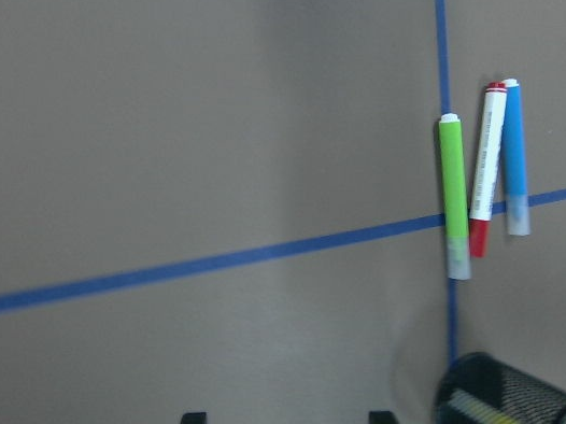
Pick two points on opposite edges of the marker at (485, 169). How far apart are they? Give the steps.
True span ≈ 14.3 cm
Opposite edges: (475, 256), (497, 82)
Span in the image = √((497 − 475)² + (256 − 82)²) = 175 px
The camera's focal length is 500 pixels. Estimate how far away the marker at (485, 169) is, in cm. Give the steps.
Distance from the camera = focal length × true span / span in the image = 500 × 14.3 / 175 = 40.9 cm
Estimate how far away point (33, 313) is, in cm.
27.9
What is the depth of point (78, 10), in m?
0.279
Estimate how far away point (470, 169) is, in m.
0.413
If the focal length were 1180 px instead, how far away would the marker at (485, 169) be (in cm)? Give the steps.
Distance from the camera = focal length × true span / span in the image = 1180 × 14.3 / 175 = 96.4 cm
